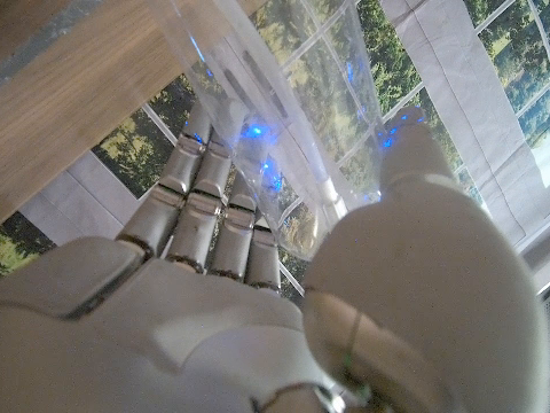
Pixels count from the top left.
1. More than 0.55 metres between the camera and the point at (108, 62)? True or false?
false
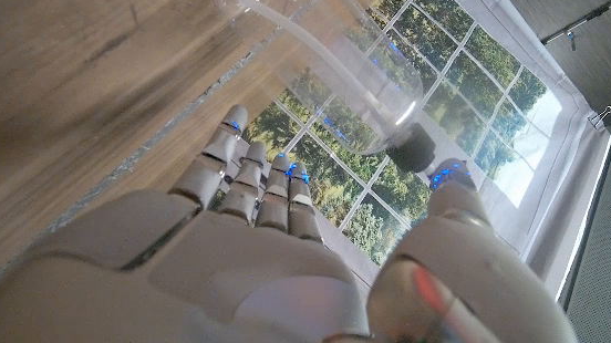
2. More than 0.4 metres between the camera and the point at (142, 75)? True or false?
false
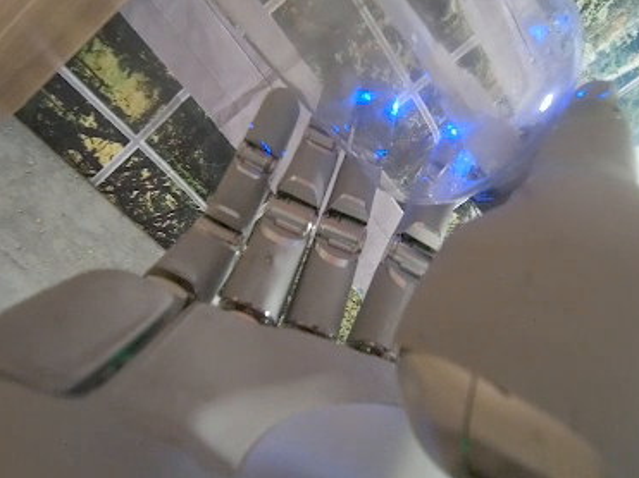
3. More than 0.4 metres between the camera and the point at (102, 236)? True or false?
true
